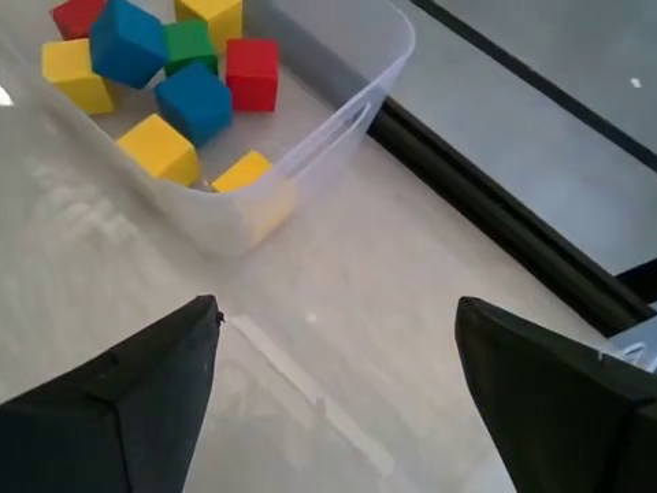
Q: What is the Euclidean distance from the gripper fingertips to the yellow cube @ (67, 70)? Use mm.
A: Around 219 mm.
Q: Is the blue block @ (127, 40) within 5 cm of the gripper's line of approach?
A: No.
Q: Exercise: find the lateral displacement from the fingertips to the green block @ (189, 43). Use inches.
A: 2.8 in to the left.
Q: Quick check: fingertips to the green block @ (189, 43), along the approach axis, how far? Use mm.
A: Around 182 mm.
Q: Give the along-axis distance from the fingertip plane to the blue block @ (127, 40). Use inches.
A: Around 6.1 in.
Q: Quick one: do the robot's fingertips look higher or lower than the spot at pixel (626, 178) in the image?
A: Lower.
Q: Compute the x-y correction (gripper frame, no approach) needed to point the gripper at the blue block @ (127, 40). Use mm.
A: 96 mm to the left; 74 mm up.
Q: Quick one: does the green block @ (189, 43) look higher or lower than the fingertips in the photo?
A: Higher.
